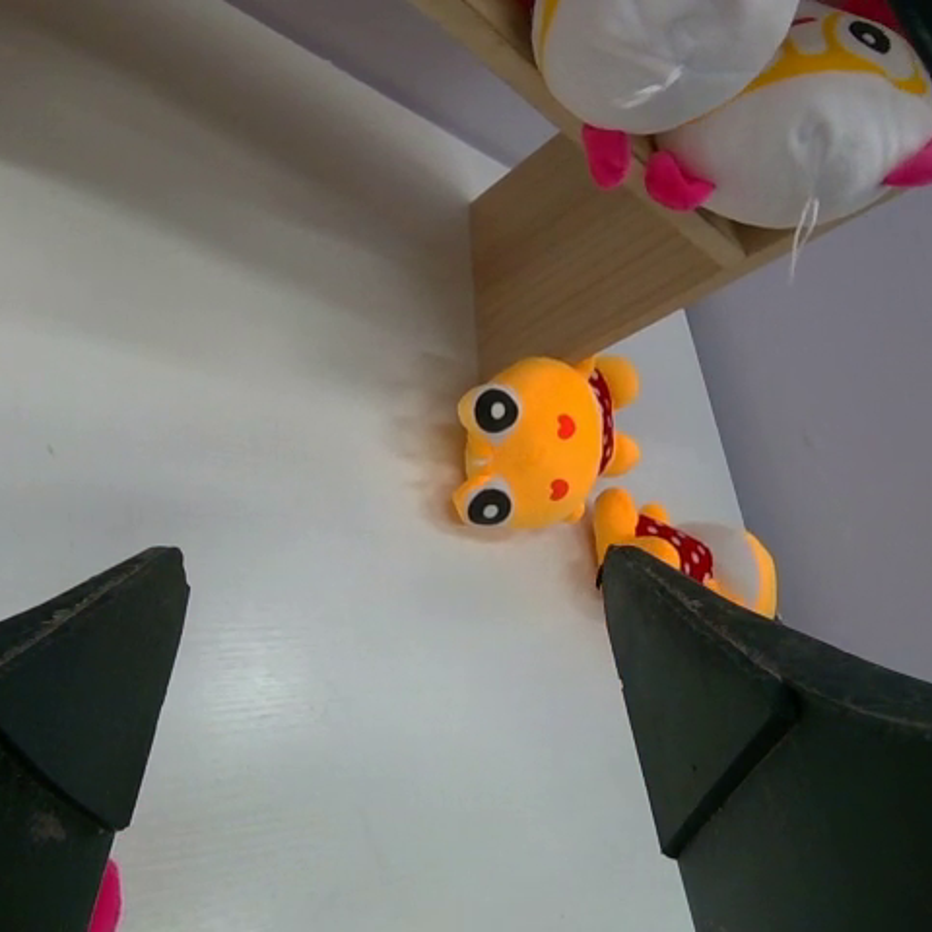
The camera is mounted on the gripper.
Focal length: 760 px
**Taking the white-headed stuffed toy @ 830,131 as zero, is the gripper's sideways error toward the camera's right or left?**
left

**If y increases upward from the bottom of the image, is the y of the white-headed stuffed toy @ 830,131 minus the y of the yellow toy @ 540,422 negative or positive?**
positive

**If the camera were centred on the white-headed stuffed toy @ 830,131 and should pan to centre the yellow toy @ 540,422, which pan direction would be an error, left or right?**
right

